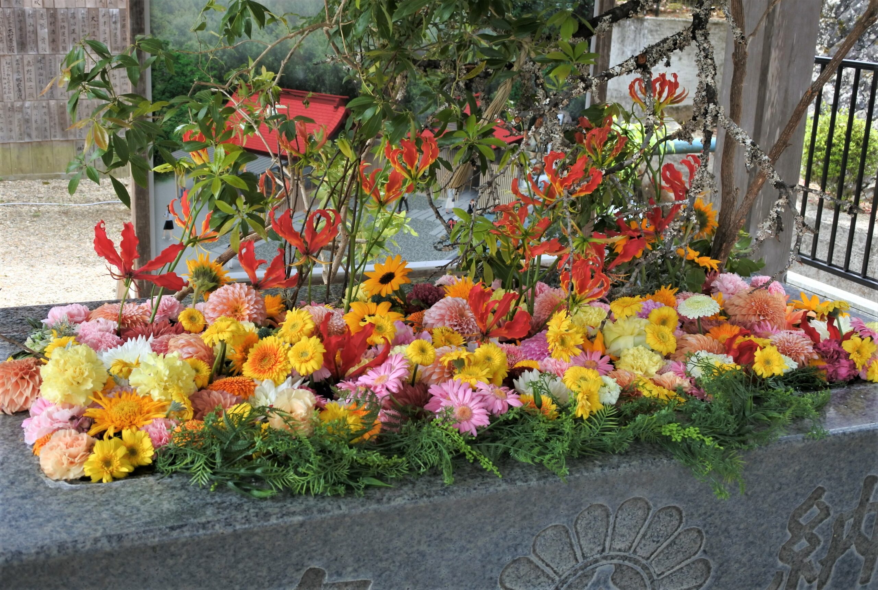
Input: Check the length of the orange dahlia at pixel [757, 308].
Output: 0.08m
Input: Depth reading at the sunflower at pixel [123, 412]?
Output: 1.30m
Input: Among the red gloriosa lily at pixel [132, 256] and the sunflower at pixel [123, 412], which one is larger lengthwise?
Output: the red gloriosa lily
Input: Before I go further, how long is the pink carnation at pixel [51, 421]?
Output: 0.07m
